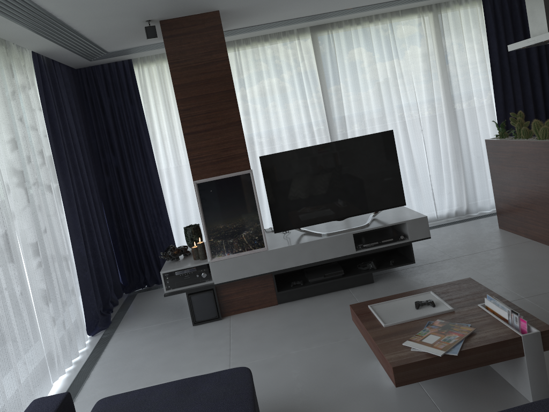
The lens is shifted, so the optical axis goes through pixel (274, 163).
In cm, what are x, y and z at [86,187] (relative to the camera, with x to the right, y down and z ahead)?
(-189, 24, 476)

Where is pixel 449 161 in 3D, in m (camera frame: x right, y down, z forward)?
(2.10, -0.03, 5.70)

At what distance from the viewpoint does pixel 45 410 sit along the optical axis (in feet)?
6.80

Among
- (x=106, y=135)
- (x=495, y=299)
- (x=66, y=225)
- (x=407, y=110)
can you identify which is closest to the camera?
(x=495, y=299)

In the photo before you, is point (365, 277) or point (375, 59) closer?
point (365, 277)

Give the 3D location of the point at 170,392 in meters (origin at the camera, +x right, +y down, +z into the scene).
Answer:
(-0.53, 1.16, 2.41)

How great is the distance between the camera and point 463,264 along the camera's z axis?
166 inches

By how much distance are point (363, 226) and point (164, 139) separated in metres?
2.54

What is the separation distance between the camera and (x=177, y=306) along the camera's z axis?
4.60m

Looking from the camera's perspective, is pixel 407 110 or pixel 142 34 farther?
pixel 407 110

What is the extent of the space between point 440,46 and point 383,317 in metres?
3.92

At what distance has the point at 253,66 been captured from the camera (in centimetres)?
549

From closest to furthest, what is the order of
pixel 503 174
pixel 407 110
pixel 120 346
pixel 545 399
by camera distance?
pixel 545 399 → pixel 120 346 → pixel 503 174 → pixel 407 110

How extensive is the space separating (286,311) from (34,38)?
9.72 feet

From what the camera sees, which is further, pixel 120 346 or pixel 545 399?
pixel 120 346

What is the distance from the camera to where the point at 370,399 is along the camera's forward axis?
8.32ft

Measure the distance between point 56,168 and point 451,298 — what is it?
3.33m

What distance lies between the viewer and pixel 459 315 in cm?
255

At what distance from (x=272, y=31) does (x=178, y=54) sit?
5.37 ft

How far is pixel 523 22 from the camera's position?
18.6 ft

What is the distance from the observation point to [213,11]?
12.8ft

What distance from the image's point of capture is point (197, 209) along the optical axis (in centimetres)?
549

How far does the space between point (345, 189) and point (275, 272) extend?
96 centimetres
